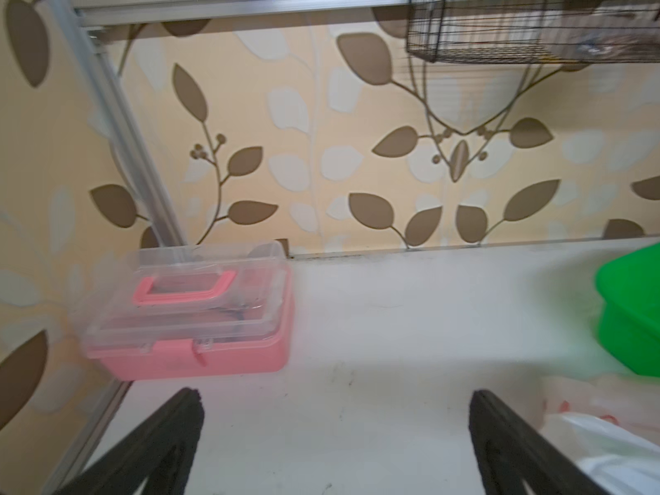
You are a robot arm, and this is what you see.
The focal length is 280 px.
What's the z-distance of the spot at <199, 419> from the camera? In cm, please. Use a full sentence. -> From the lens, the spot at <199, 419> is about 9.6 centimetres away.
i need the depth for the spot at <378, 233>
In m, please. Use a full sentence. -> Measured from the camera, the spot at <378, 233> is 0.613 metres away.
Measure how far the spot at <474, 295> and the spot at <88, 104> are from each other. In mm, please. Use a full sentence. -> The distance from the spot at <474, 295> to the spot at <88, 104> is 680 millimetres.
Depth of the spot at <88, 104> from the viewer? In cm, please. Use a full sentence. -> The estimated depth of the spot at <88, 104> from the camera is 41.8 centimetres.
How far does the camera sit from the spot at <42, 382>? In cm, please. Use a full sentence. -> The distance from the camera to the spot at <42, 382> is 33.7 centimetres.
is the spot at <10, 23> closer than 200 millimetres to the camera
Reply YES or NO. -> NO
